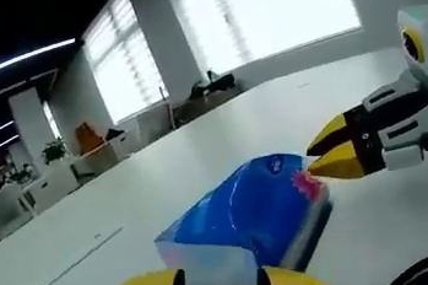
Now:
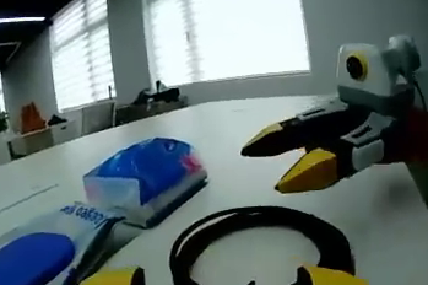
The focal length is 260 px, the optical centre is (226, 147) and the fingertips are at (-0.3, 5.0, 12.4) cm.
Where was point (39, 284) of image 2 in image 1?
out of view
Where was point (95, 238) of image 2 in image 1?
out of view
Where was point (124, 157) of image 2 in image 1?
[215, 207]
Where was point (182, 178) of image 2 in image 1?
[306, 213]
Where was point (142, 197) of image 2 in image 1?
[261, 262]
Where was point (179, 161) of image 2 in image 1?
[293, 185]
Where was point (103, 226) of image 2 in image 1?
out of view
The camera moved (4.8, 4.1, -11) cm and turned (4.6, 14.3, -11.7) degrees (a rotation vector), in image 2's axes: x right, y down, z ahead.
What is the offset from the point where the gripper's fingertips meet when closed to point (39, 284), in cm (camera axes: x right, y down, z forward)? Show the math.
Match in image 1: out of view, so can't triangulate
Depth ≈ 14.9 cm
Right of the camera ≈ -15.3 cm
Down from the camera ≈ 11.2 cm
Offset = (right, down, depth) - fingertips = (-15.3, 11.2, 14.9) - (-0.3, 5.0, 12.4) = (-15.0, 6.2, 2.5) cm
Would the fingertips close on that exact spot? no
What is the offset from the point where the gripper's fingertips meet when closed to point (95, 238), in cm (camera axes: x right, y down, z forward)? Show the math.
Match in image 1: out of view, so can't triangulate
Depth ≈ 20.2 cm
Right of the camera ≈ -11.8 cm
Down from the camera ≈ 8.2 cm
Offset = (right, down, depth) - fingertips = (-11.8, 8.2, 20.2) - (-0.3, 5.0, 12.4) = (-11.5, 3.2, 7.8) cm
Would the fingertips close on that exact spot? no
